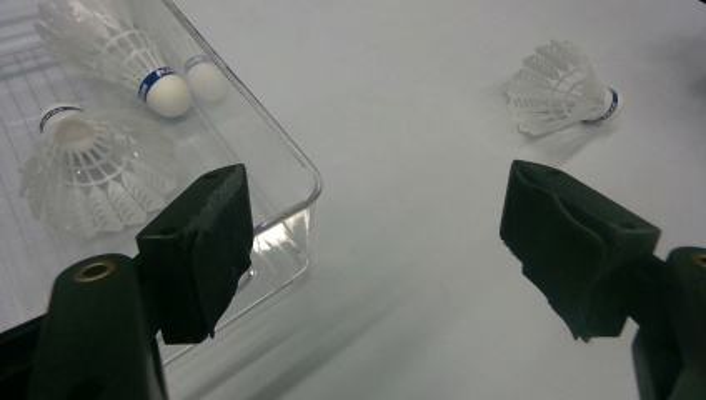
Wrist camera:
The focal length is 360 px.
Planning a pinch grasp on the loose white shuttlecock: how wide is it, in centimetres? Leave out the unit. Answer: 5.9
